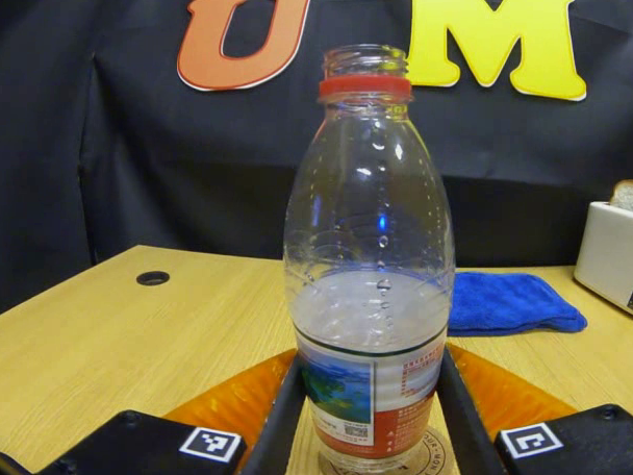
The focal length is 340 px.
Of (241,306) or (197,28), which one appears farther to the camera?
(197,28)

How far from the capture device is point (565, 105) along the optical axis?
37.7 cm

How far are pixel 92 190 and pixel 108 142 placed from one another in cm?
12.2

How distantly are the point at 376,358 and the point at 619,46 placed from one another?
0.707 meters

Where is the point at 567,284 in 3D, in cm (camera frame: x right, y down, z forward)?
(37.4, 9.0, 39.4)

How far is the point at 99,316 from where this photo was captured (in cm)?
33.2

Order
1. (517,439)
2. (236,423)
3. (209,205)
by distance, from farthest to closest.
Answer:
(209,205), (236,423), (517,439)

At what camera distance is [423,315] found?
9.8 centimetres

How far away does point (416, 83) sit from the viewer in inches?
16.71

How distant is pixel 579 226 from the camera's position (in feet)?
1.410

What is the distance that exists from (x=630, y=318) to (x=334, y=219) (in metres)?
0.444

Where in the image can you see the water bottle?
[369,273]

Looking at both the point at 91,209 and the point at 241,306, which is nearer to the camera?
the point at 241,306

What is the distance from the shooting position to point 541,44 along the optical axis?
1.166ft

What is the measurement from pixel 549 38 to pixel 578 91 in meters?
0.115

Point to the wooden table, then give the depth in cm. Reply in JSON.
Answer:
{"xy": [106, 346], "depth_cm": 27.7}

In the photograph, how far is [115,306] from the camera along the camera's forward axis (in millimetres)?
363

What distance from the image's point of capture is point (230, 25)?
49.8 cm

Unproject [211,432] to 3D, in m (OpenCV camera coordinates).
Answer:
(-0.033, 0.063, 0.077)
